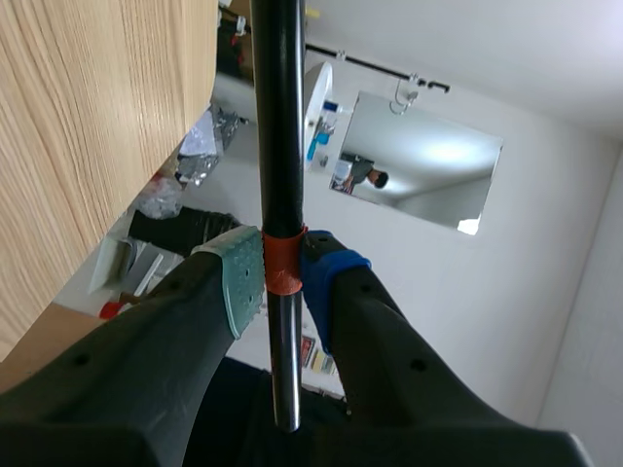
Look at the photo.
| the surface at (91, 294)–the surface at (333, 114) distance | 155 centimetres. |
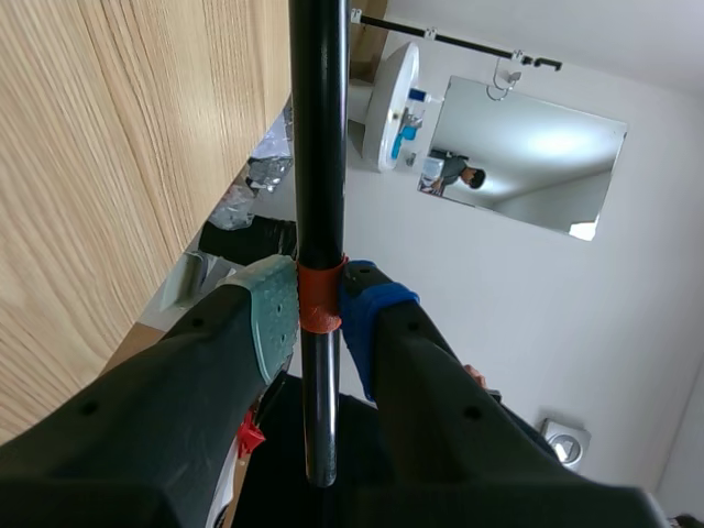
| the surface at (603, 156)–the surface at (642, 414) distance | 131 centimetres. |
